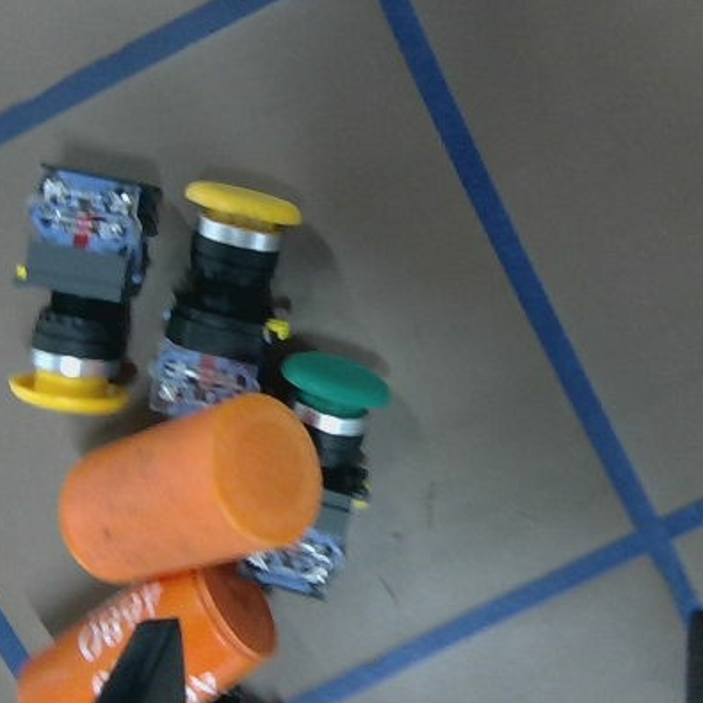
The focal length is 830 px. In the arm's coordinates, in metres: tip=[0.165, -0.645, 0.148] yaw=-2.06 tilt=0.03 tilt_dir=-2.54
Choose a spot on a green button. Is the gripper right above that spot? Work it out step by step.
Green button: at (337, 387)
Going straight down, the gripper lands at: (391, 440)
Offset right in the image ≈ -0.019 m
Offset up in the image ≈ 0.027 m
Image right, in the arm's axes = (cos(yaw), sin(yaw)) = (cos(-2.06), sin(-2.06)) = (-0.470, -0.883)
Image up, in the arm's axes = (-sin(yaw), cos(yaw)) = (0.883, -0.470)
Move = offset right · image right + offset up · image up = -0.019 · (-0.470, -0.883) + 0.027 · (0.883, -0.470) = (0.033, 0.004) m
New position = tip + move = (0.165, -0.645) + (0.033, 0.004) = (0.198, -0.641) m
Distance to move = √(0.033² + 0.004²) = 0.033 m
Lined up (within 0.02 m)? 0.033 ≥ 0.02, so no
